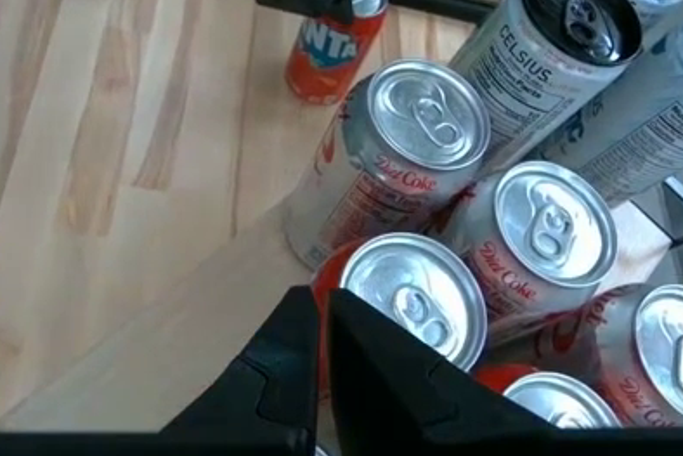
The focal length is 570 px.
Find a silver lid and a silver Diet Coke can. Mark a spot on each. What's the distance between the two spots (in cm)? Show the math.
Silver lid: pixel (408, 276), depth ≈ 19.4 cm
Silver Diet Coke can: pixel (531, 233), depth ≈ 21.4 cm
Offset in the image plane ≈ 5.4 cm
Depth offset = 21.4 − 19.4 = 2.0 cm
Distance = √(offset in the image plane² + depth offset²) = √(5.4² + 2.0²) = 5.8 cm
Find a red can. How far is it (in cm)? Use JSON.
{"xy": [335, 44], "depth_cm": 47.0}
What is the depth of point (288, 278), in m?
0.313
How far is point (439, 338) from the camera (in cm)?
18.6
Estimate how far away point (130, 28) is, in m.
0.541
